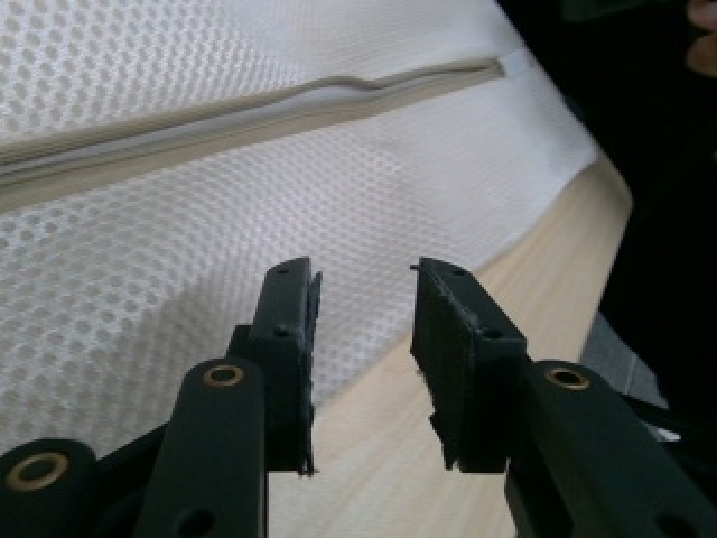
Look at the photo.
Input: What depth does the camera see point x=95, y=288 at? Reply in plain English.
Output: I'd estimate 11.3 centimeters.
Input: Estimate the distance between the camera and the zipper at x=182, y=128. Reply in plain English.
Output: The depth is 14.2 centimeters.
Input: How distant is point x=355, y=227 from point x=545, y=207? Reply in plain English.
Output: 14.8 centimeters
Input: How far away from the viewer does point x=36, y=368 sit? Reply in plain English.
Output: Approximately 8.1 centimeters.
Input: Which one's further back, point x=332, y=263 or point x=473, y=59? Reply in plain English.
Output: My answer is point x=473, y=59.
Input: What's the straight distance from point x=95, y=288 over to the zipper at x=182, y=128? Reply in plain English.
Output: ~5.6 centimeters
